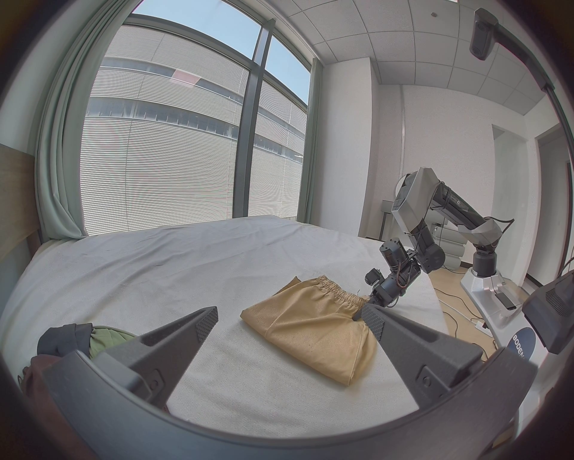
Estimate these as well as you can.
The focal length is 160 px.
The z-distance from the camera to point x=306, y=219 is 2.213 metres.
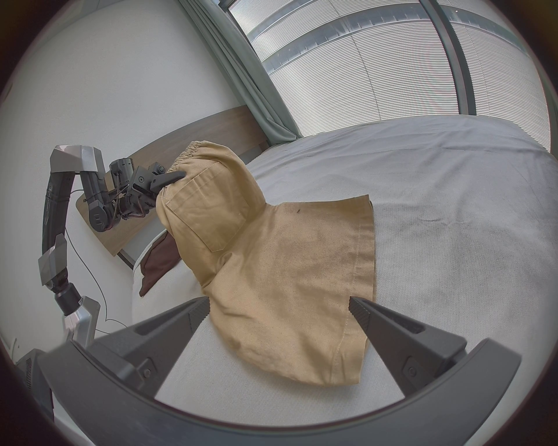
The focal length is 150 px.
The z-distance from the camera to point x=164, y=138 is 0.739 metres.
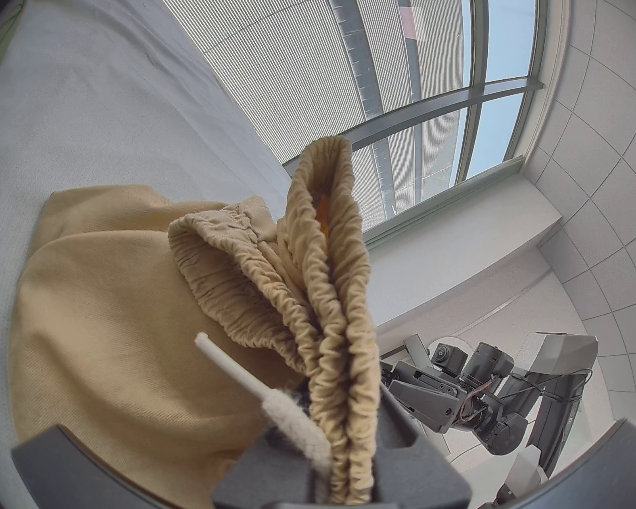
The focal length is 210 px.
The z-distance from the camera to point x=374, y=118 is 1.240 metres.
